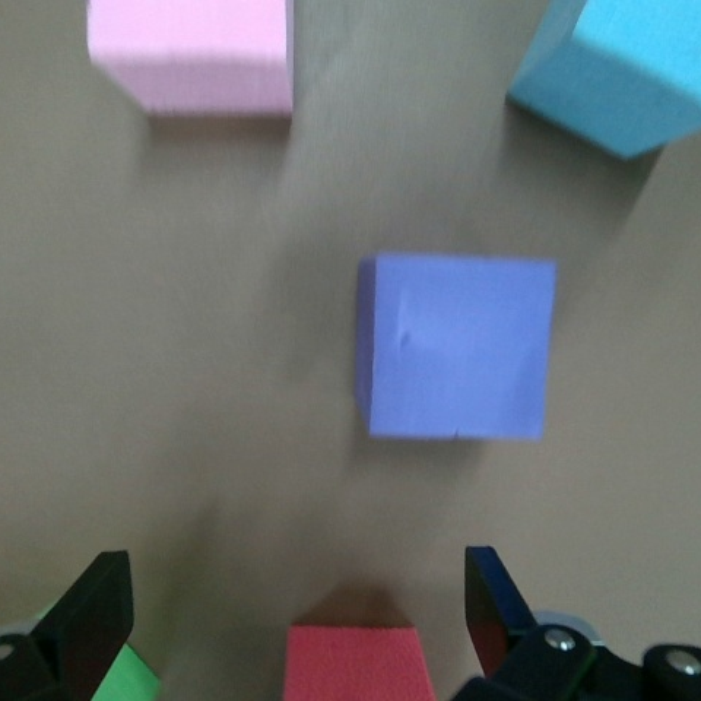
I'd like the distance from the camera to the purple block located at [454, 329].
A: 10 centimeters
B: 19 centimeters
B
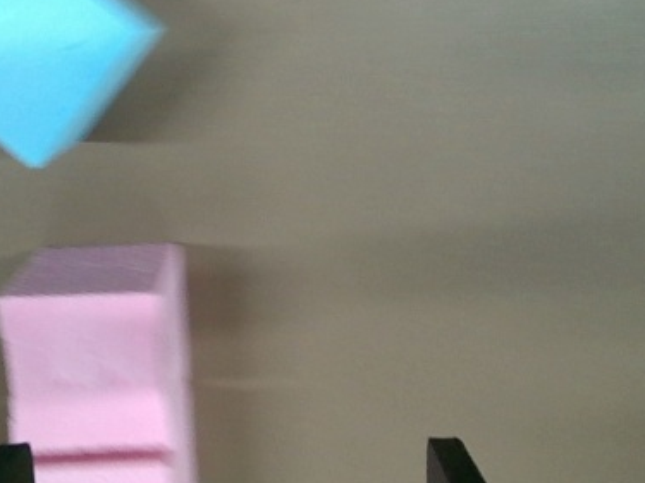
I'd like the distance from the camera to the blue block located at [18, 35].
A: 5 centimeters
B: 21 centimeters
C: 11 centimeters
B
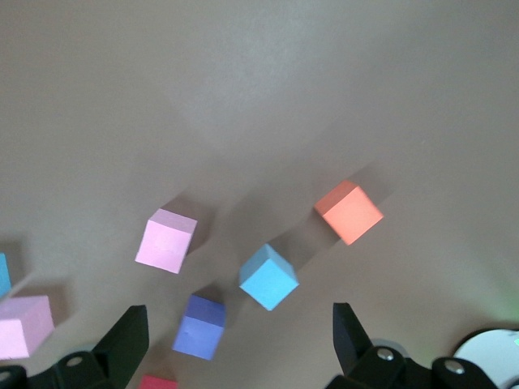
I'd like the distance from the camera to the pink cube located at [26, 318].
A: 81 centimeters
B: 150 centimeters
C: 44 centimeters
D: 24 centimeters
C
